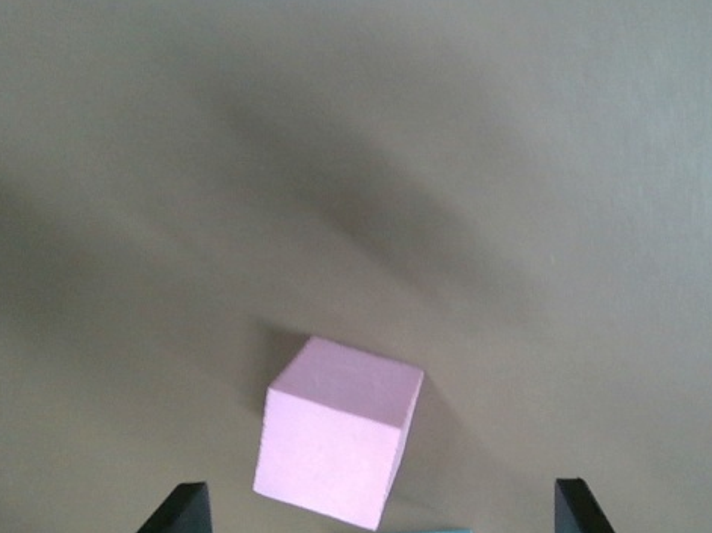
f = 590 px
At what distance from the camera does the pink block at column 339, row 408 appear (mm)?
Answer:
About 254 mm.
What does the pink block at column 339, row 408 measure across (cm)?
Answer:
About 6.4 cm.
